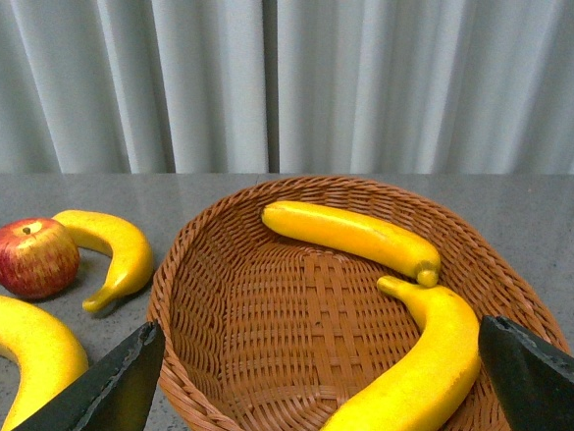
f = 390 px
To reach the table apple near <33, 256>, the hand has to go left.
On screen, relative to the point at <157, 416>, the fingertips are higher.
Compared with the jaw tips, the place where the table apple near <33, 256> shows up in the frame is higher.
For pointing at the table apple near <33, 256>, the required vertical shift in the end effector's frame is down.
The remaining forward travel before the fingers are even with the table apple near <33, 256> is 210 mm.
